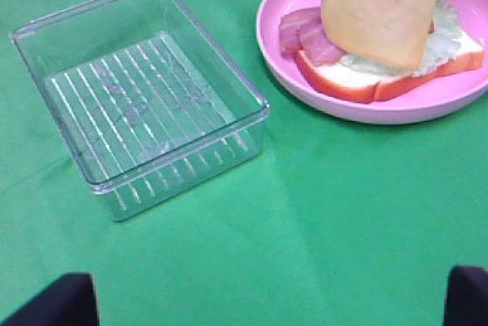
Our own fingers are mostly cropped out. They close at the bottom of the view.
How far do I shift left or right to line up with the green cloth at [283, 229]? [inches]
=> 0.6 in right, roughly.
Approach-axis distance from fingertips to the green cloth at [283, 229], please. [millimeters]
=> 273 mm or so.
